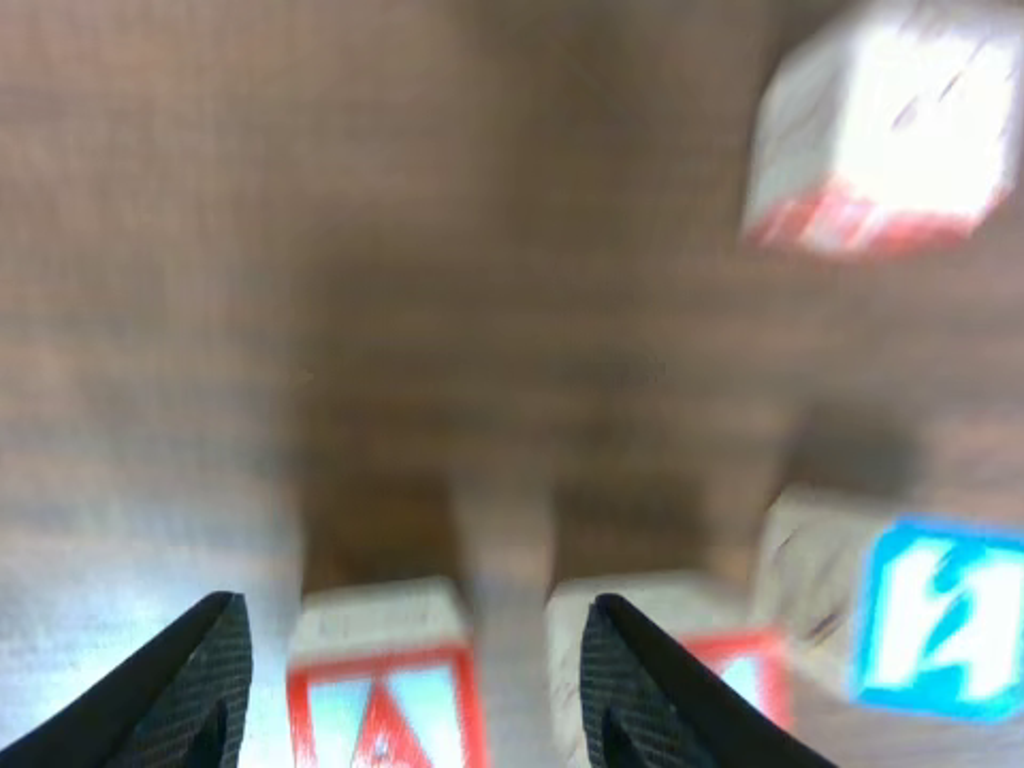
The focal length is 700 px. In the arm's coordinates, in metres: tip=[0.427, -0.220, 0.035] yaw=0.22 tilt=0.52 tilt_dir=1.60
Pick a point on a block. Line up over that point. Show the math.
Block: at (385, 702)
Going straight down, the gripper lands at: (383, 566)
Error right in the image ≈ -0.001 m
Error up in the image ≈ -0.014 m
Image right, in the arm's axes = (cos(yaw), sin(yaw)) = (cos(0.22), sin(0.22)) = (0.976, 0.218)
Image up, in the arm's axes = (-sin(yaw), cos(yaw)) = (-0.218, 0.976)
Move = error right · image right + error up · image up = -0.001 · (0.976, 0.218) + (-0.014) · (-0.218, 0.976) = (0.002, -0.014) m
Goal = tip + move = (0.427, -0.220) + (0.002, -0.014) = (0.429, -0.234) m
Distance to move = √(0.002² + (-0.014)²) = 0.014 m
Lined up to begin with (within 0.02 m)? 0.014 < 0.02, so yes
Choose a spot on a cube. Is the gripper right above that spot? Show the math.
Cube: at (905, 598)
Going straight down, the gripper lands at: (383, 566)
Error right in the image ≈ 0.085 m
Error up in the image ≈ 0.000 m
Image right, in the arm's axes = (cos(yaw), sin(yaw)) = (cos(0.22), sin(0.22)) = (0.976, 0.218)
Image up, in the arm's axes = (-sin(yaw), cos(yaw)) = (-0.218, 0.976)
Move = error right · image right + error up · image up = 0.085 · (0.976, 0.218) + 0.000 · (-0.218, 0.976) = (0.083, 0.019) m
Goal = tip + move = (0.427, -0.220) + (0.083, 0.019) = (0.510, -0.201) m
Distance to move = √(0.083² + 0.019²) = 0.085 m
Lined up (within 0.02 m)? 0.085 ≥ 0.02, so no
